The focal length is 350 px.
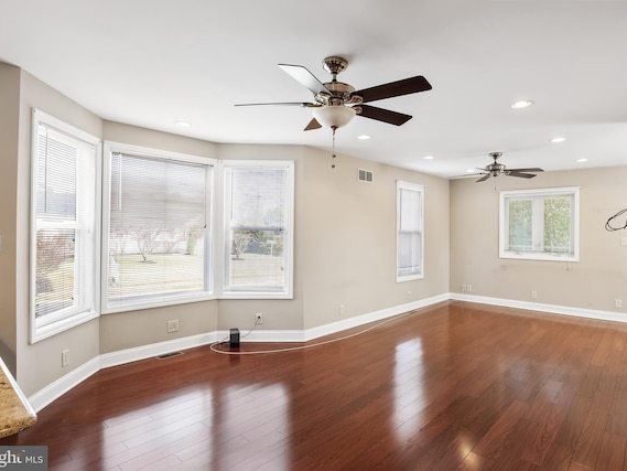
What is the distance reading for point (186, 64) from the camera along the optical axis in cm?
243

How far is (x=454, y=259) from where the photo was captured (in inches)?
292

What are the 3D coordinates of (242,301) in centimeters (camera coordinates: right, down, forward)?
(-90, 85, 450)

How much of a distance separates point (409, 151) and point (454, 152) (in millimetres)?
660

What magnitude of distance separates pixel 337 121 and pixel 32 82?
92.5 inches

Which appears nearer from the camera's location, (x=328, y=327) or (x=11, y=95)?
(x=11, y=95)

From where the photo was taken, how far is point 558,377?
338 cm

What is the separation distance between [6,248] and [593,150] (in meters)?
6.42

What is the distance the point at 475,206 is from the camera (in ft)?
23.3

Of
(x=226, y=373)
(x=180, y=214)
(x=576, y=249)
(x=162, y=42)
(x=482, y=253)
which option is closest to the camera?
(x=162, y=42)

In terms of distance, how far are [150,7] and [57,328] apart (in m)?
2.66

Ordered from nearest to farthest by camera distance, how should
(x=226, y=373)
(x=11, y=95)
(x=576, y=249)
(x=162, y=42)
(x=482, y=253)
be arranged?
(x=162, y=42), (x=11, y=95), (x=226, y=373), (x=576, y=249), (x=482, y=253)

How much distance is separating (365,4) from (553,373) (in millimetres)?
3815

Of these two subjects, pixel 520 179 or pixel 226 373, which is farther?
pixel 520 179

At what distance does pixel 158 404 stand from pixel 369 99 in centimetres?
287

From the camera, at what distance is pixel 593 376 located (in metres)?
3.41

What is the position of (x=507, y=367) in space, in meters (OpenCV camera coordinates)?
(2.07, 1.41, 3.64)

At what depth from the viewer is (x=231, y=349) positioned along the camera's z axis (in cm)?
420

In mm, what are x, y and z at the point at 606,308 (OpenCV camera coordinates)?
(4916, 1221, 5673)

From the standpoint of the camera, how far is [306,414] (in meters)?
2.73

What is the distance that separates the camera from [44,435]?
2.46 meters

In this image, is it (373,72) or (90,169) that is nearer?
(373,72)

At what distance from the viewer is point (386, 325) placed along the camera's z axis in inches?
210
